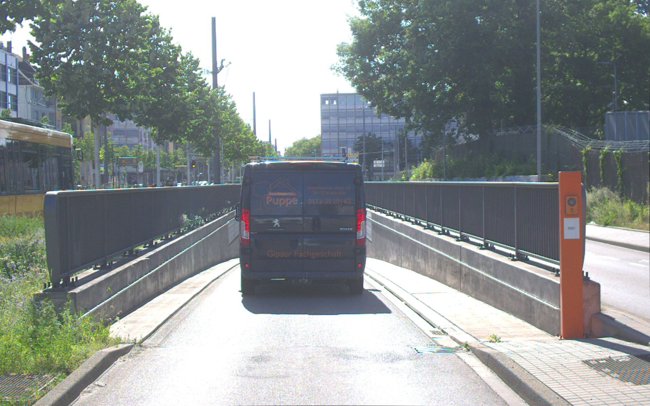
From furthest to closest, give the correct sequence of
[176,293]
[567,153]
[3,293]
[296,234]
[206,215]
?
[567,153], [206,215], [176,293], [296,234], [3,293]

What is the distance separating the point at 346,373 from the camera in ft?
33.0

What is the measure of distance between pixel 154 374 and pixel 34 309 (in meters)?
1.48

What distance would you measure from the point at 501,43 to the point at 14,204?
138ft

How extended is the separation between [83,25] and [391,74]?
5748cm

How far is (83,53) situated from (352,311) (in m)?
9.37

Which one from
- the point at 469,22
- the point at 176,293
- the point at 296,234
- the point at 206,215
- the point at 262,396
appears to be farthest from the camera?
the point at 469,22

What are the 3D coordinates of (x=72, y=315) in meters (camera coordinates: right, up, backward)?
(-2.51, -1.16, -11.62)

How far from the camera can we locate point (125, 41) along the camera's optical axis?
75.7 ft

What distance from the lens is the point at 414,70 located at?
240ft

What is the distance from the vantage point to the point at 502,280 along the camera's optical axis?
15611 millimetres

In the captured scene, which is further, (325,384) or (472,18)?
(472,18)

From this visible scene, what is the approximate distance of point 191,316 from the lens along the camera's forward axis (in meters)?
15.4

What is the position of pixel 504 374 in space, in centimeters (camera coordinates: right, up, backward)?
(153, -147, -978)

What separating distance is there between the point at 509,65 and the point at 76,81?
46.5 metres

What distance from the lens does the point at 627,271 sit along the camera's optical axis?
20694mm

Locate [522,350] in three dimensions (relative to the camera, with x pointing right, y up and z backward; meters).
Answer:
(1.87, -1.41, -10.87)

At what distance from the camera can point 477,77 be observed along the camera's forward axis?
7017 cm

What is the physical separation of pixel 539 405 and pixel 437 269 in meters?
15.3

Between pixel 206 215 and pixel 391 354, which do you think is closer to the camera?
pixel 391 354

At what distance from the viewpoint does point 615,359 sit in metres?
9.58

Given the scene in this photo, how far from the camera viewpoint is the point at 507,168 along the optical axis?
5543 cm

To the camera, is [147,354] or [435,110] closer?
[147,354]
